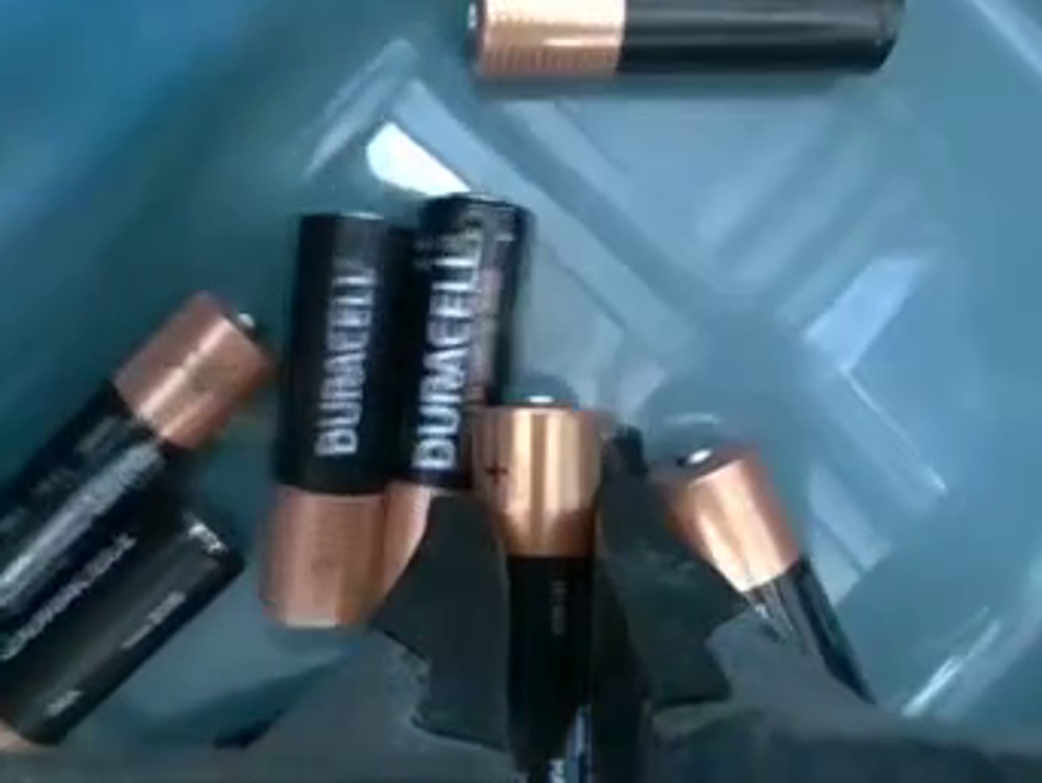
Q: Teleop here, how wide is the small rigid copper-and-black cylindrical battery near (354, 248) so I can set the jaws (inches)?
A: approx. 0.5 in
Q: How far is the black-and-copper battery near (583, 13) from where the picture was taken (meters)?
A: approx. 0.113 m
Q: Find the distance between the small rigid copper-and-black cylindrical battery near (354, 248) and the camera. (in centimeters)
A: approx. 11.5 cm
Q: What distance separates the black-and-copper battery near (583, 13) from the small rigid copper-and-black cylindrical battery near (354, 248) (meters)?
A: approx. 0.038 m
